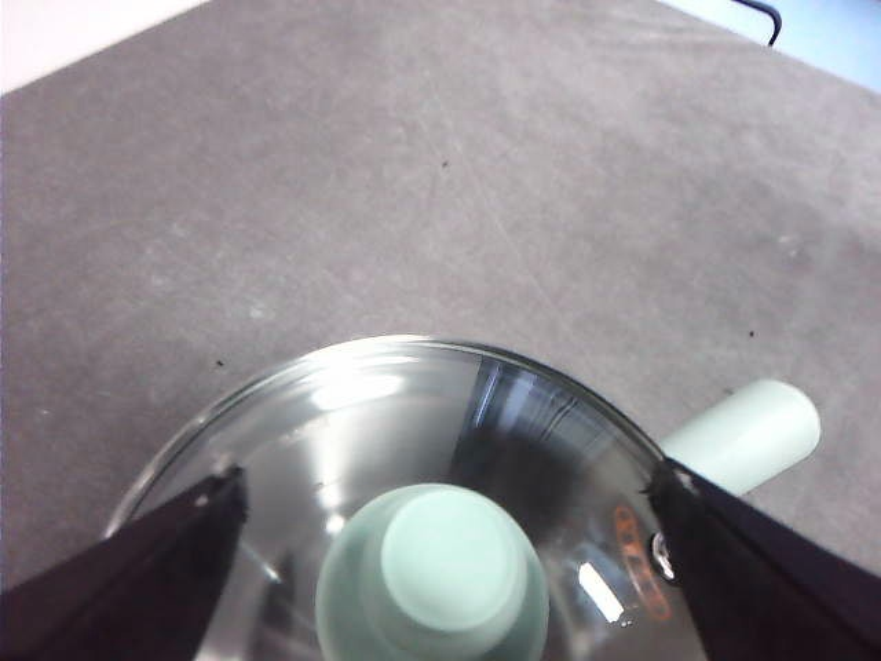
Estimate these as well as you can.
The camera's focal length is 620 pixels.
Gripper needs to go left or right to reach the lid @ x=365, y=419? left
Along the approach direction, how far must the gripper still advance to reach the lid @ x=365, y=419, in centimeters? 5.0
